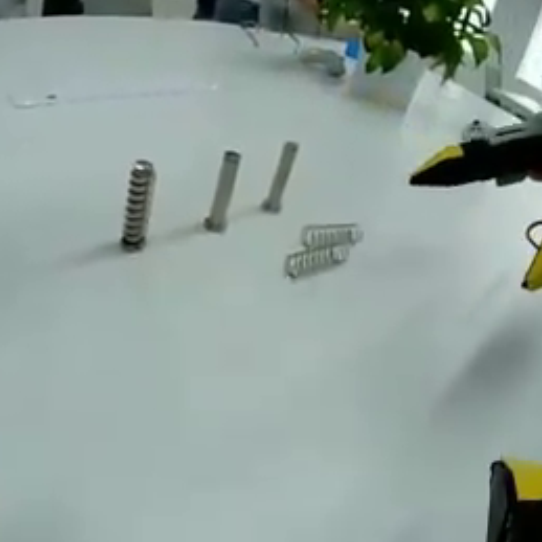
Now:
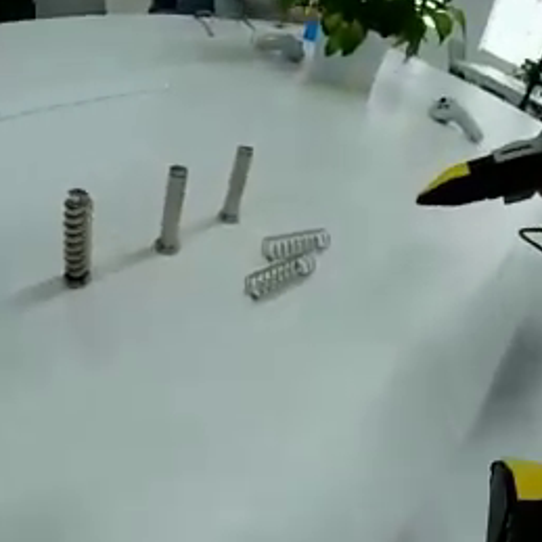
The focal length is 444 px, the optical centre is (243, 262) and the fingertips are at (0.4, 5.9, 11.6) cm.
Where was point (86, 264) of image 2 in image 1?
[143, 231]
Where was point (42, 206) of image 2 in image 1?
[98, 182]
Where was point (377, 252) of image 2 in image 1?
[406, 249]
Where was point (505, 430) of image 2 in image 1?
[514, 424]
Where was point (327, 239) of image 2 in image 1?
[360, 234]
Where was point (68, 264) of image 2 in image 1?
[125, 229]
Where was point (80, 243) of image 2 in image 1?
[141, 210]
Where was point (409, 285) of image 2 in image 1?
[432, 281]
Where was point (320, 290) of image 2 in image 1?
[352, 278]
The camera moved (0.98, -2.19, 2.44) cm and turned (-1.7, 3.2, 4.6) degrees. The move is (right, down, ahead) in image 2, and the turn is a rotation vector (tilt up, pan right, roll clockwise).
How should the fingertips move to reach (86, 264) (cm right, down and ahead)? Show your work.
Match in image 1: (143, 231)
Lens distortion: small
With the camera's turn undone = (143, 231) rotated by (1.7, -3.2, -4.6) degrees = (114, 226)
Parallax in y = 226 - 264 = -38 px
Pixels from centre = 226 - 262 = -36 px
Depth = (focal length · move down - pixels from centre · move ahead) / parallax = (444 · (-2.19) - (-36) · 2.44) / (-38) = (-972.36 - (-87.84)) / (-38) = -884.52 / (-38) = 23.3 cm
Right of the camera ≈ -8.6 cm
Down from the camera ≈ 0.1 cm
From the fingertips = (right, down, depth) - fingertips = (-8.6, 0.1, 23.3) - (0.4, 5.9, 11.6) = (-9.0, -5.8, 11.7) cm
If I closed now, would that point be between the fingertips? no
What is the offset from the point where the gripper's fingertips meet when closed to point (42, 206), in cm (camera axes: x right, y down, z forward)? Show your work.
Match in image 1: (98, 182)
Lens distortion: large, but it has little effect on this depth
With the camera's turn undone = (98, 182) rotated by (1.7, -3.2, -4.6) degrees = (62, 180)
Parallax in y = 180 - 206 = -26 px
Pixels from centre = 180 - 262 = -82 px
Depth = (focal length · move down - pixels from centre · move ahead) / parallax = (444 · (-2.19) - (-82) · 2.44) / (-26) = (-972.36 - (-200.08)) / (-26) = -772.28 / (-26) = 29.7 cm
Right of the camera ≈ -14.6 cm
Down from the camera ≈ -4.1 cm
From the fingertips = (right, down, depth) - fingertips = (-14.6, -4.1, 29.7) - (0.4, 5.9, 11.6) = (-15.0, -10.0, 18.1) cm
If I closed now, would that point be between the fingertips? no
